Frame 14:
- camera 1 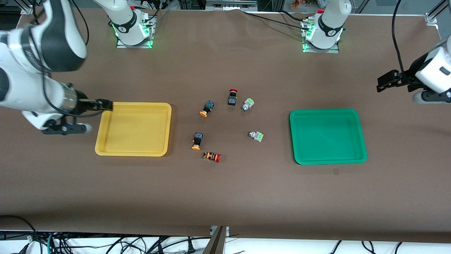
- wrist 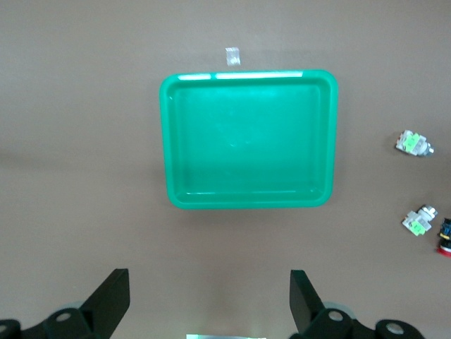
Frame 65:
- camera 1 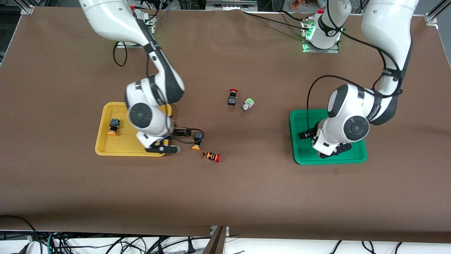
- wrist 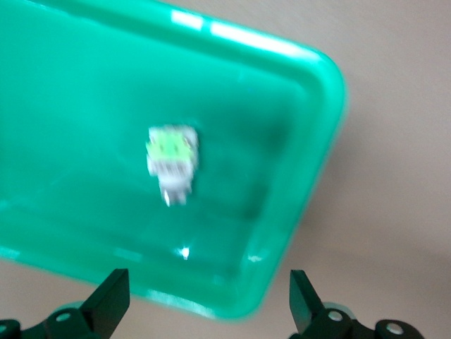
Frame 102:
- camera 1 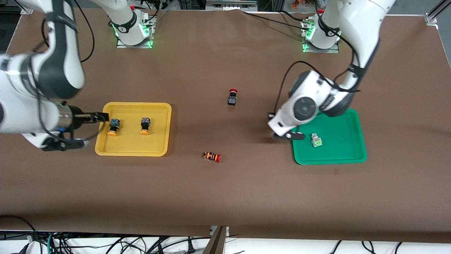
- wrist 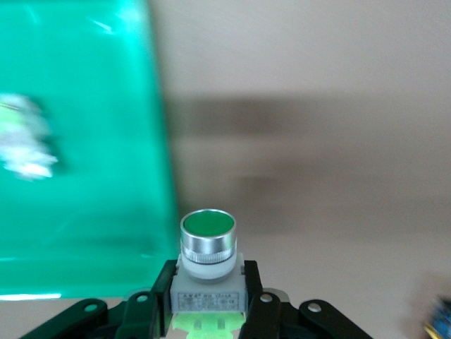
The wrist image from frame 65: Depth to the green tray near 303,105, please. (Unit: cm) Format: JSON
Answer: {"result_cm": 22.6}
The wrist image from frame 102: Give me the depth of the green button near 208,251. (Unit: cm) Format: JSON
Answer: {"result_cm": 12.8}
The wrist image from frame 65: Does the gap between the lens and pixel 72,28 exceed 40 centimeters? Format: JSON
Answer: {"result": false}
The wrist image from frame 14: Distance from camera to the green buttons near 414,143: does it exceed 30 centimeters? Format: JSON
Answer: {"result": true}
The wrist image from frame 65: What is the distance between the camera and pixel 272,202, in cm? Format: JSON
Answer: {"result_cm": 26.2}
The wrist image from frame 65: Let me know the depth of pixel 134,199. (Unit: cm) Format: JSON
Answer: {"result_cm": 28.1}
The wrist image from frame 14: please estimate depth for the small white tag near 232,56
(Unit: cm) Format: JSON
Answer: {"result_cm": 51.8}
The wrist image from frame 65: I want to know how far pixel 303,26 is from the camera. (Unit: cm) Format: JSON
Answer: {"result_cm": 20.6}
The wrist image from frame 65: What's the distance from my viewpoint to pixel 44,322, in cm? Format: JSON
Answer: {"result_cm": 10.1}
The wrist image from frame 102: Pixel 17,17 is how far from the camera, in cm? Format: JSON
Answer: {"result_cm": 19.2}
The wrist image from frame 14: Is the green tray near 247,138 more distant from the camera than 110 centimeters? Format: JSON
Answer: {"result": false}
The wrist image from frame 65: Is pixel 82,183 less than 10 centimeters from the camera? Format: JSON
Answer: {"result": false}
